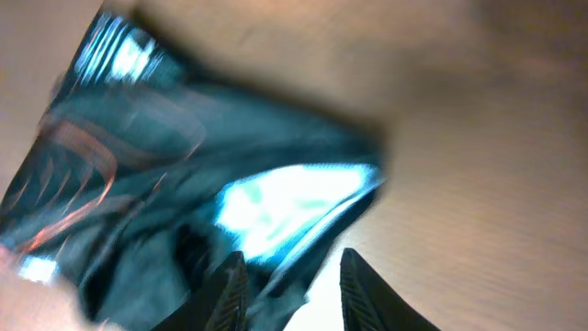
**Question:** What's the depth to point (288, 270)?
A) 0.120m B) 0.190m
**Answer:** B

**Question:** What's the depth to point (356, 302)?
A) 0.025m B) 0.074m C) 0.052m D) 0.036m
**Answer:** B

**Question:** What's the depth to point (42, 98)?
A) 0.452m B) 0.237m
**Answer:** B

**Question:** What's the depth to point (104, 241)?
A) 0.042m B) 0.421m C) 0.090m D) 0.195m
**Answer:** D

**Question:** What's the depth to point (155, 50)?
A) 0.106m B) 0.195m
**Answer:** B

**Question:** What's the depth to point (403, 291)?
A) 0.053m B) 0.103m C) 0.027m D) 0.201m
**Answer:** D

